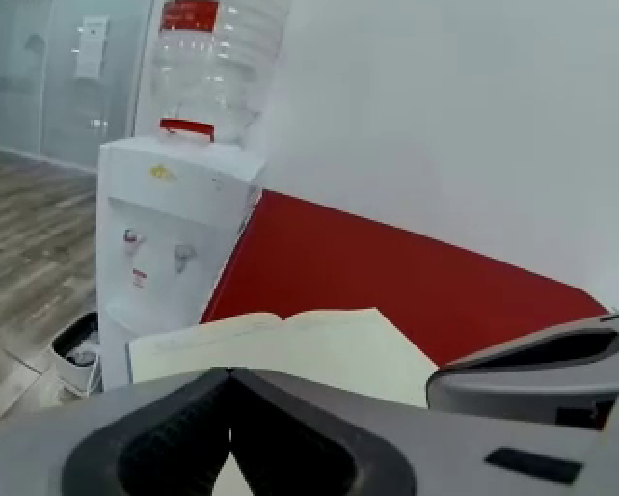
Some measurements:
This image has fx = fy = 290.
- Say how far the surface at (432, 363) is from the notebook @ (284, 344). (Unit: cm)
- ~17.4 centimetres.
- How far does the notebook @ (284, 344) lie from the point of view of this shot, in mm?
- ~257 millimetres.
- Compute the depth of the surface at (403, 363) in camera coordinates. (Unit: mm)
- ~297 millimetres.
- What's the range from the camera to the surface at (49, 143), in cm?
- ~238.5 centimetres.
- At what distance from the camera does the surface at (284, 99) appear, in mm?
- ~668 millimetres.
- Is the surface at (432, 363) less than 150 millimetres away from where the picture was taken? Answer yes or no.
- No.
